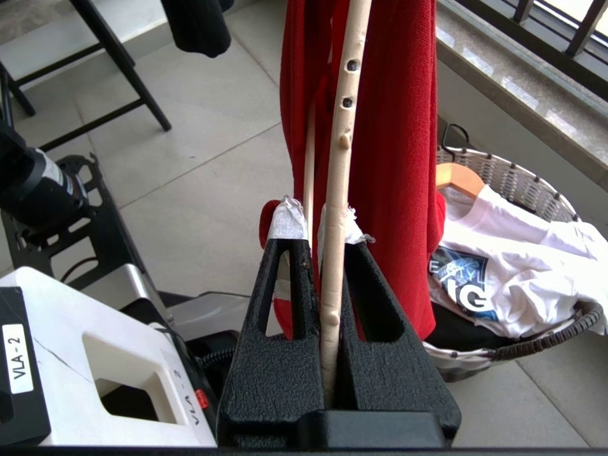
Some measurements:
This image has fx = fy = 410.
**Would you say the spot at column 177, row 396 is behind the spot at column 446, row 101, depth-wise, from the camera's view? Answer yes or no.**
no

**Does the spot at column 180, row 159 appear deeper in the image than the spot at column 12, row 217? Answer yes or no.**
yes

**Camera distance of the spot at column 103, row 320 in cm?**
32.1cm

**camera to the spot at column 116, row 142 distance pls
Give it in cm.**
128.8cm

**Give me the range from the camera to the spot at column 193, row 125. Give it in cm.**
128.1cm

